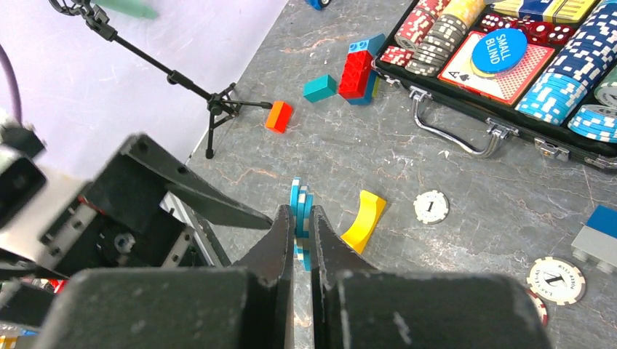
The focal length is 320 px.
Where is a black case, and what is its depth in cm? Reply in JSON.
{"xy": [564, 145], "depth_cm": 26.8}
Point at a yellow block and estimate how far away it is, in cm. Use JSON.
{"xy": [356, 236], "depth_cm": 39.1}
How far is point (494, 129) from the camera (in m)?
0.31
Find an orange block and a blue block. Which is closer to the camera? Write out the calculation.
Orange block: at (281, 110), depth ≈ 55.2 cm
Blue block: at (602, 219), depth ≈ 24.1 cm
Compare the depths: 24.1 < 55.2
Closer to the camera: blue block
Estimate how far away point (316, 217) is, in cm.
12.2
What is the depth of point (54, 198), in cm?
21.1
